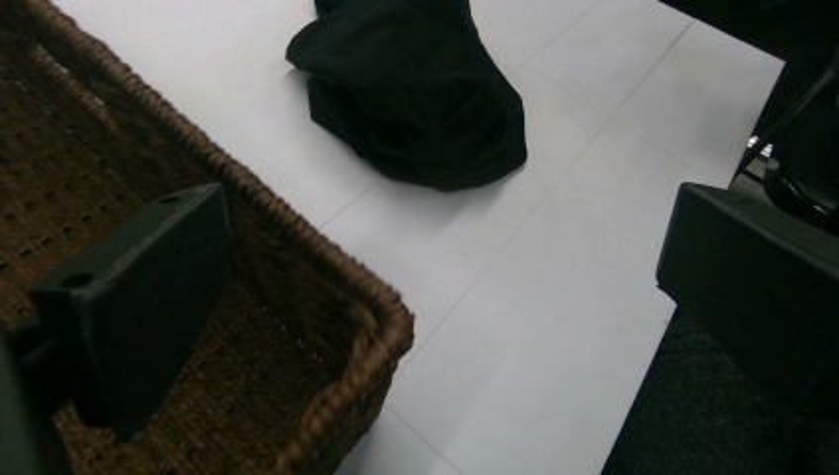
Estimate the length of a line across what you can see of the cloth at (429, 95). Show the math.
True size ≈ 15.0 cm
Edge pixels: (309, 95), (519, 95)
Size in pixels = 519 − 309 = 210 px
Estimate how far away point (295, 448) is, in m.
0.090
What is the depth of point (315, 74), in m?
0.283
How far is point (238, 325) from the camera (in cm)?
21.6
